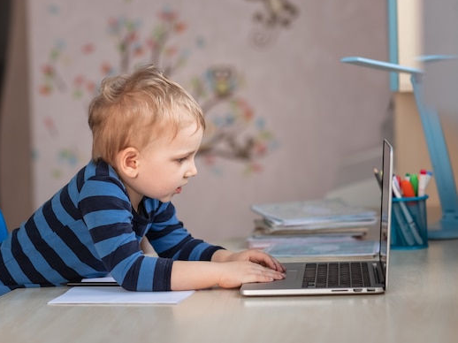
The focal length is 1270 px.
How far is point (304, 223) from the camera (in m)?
2.660
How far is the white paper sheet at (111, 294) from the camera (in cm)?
199.6
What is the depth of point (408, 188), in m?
2.519
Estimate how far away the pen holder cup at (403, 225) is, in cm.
248.1
